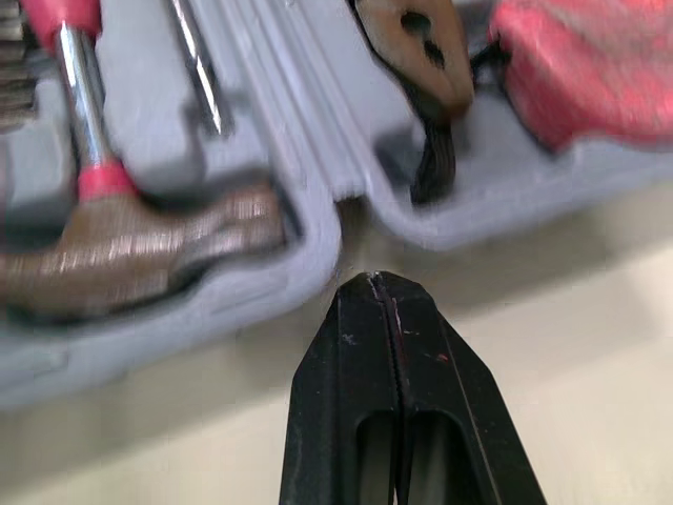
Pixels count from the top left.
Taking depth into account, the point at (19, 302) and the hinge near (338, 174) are 7 cm apart.
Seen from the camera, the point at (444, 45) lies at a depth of 11 cm.
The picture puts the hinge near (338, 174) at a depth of 9 cm.
